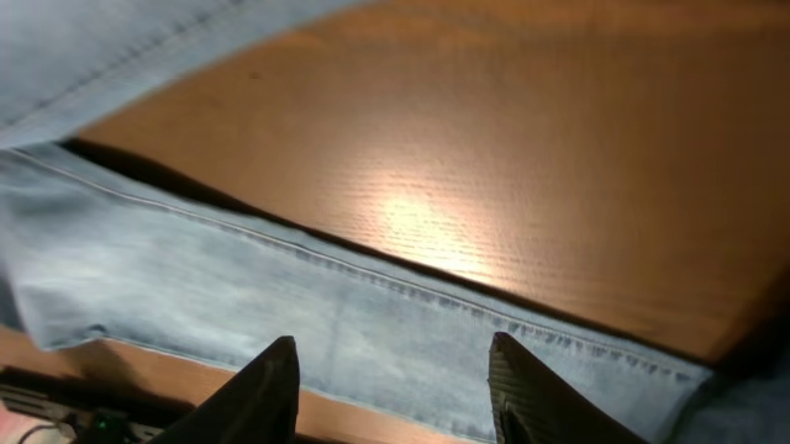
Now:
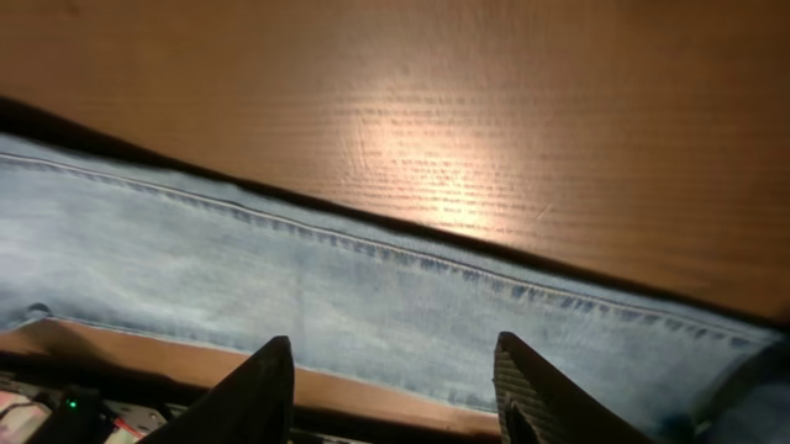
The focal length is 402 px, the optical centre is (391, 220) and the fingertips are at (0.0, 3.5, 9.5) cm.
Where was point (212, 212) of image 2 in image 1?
[279, 251]
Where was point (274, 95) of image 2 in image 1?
[346, 169]
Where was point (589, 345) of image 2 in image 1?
[569, 378]
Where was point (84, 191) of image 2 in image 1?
[179, 229]
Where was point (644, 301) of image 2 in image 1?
[608, 339]
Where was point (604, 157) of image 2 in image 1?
[574, 227]
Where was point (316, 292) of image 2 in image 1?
[351, 323]
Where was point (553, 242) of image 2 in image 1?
[540, 289]
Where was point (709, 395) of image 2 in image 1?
[667, 428]
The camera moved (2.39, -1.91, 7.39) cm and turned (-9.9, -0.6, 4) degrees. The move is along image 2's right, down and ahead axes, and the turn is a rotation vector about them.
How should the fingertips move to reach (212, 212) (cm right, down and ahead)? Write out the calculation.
In image 1: (279, 251)
Lens distortion: small
With the camera's turn undone = (279, 251) rotated by (9.9, 0.6, -4) degrees = (284, 189)
Parallax in x = 284 - 212 = 72 px
Pixels from centre = 284 - 391 = -107 px
Depth = (focal length * move right - pixels from centre * move ahead) / parallax = (402 * 2.39 - (-107) * 7.39) / 72 = (960.78 - (-790.73)) / 72 = 1751.51 / 72 = 24.3 cm
Right of the camera = (x - centre x) * depth / focal length = (212 - 391) * 24.3 / 402 = -10.8 cm
Down from the camera = (y - centre y) * depth / focal length = (212 - 220) * 24.3 / 402 = -0.5 cm
Offset = (right, down, depth) - fingertips = (-10.8, -0.5, 24.3) - (0.0, 3.5, 9.5) = (-10.8, -4.0, 14.8) cm
Would the fingertips close on that exact spot? no
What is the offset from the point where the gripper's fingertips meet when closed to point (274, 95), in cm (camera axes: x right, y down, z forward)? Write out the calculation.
In image 1: (346, 169)
Lens distortion: small
With the camera's turn undone = (346, 169) rotated by (9.9, 0.6, -4) degrees = (343, 100)
Parallax in x = 343 - 274 = 69 px
Pixels from centre = 343 - 391 = -48 px
Depth = (focal length * move right - pixels from centre * move ahead) / parallax = (402 * 2.39 - (-48) * 7.39) / 69 = (960.78 - (-354.72)) / 69 = 1315.5 / 69 = 19.1 cm
Right of the camera = (x - centre x) * depth / focal length = (274 - 391) * 19.1 / 402 = -5.6 cm
Down from the camera = (y - centre y) * depth / focal length = (95 - 220) * 19.1 / 402 = -5.9 cm
Offset = (right, down, depth) - fingertips = (-5.6, -5.9, 19.1) - (0.0, 3.5, 9.5) = (-5.6, -9.4, 9.6) cm
Would the fingertips close on that exact spot? no
